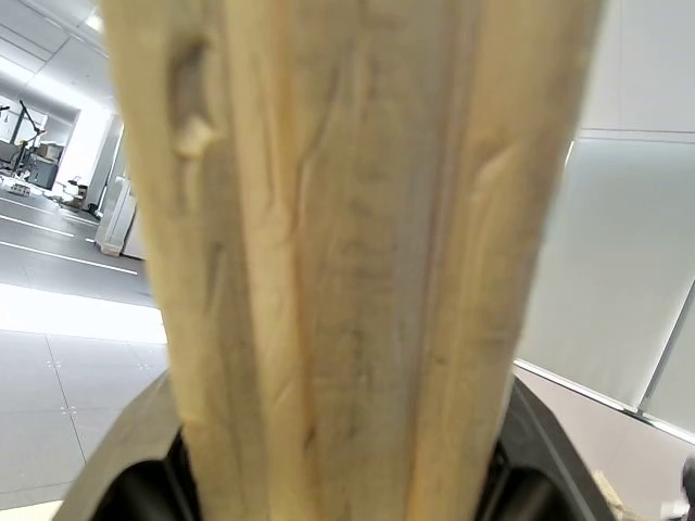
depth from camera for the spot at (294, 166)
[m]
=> 0.041 meters.
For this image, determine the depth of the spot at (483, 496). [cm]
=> 6.2 centimeters.
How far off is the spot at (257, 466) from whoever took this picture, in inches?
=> 2.4 inches.
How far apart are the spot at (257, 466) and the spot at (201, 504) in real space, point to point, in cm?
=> 1.4 centimeters.
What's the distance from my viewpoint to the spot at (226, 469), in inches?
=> 2.4 inches.
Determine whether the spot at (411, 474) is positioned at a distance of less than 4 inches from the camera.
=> Yes.
